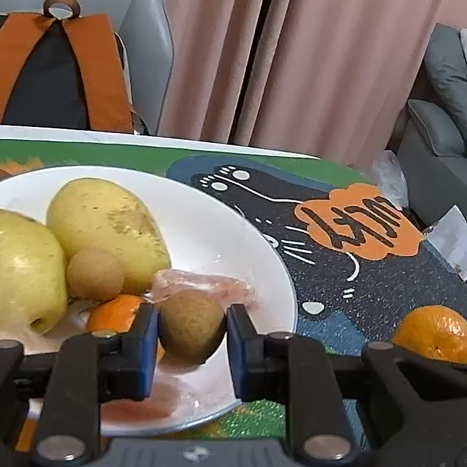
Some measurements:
Which is further off, the white plate near column 207, row 238 or the small brown round fruit near column 95, row 272?
the white plate

Planning a pinch grasp on the small brown round fruit near column 95, row 272: how wide is it?
~1.1 inches

